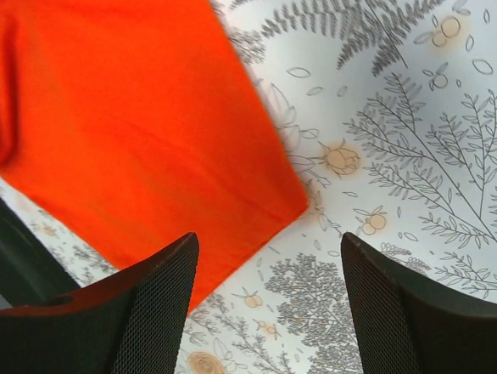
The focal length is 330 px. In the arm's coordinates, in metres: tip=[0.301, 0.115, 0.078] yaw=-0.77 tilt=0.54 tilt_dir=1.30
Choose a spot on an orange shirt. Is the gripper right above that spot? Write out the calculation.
Orange shirt: at (138, 133)
Going straight down, the gripper lands at: (300, 186)
Gap right in the picture ≈ -0.110 m
Gap up in the picture ≈ 0.027 m
Picture right, in the arm's axes = (cos(yaw), sin(yaw)) = (cos(-0.77), sin(-0.77)) = (0.718, -0.696)
Picture up, in the arm's axes = (-sin(yaw), cos(yaw)) = (0.696, 0.718)
Move = gap right · picture right + gap up · picture up = -0.110 · (0.718, -0.696) + 0.027 · (0.696, 0.718) = (-0.060, 0.096) m
New position = tip + move = (0.301, 0.115) + (-0.060, 0.096) = (0.241, 0.211) m
Distance to move = √((-0.060)² + 0.096²) = 0.113 m
Lined up (within 0.02 m)? 0.113 ≥ 0.02, so no
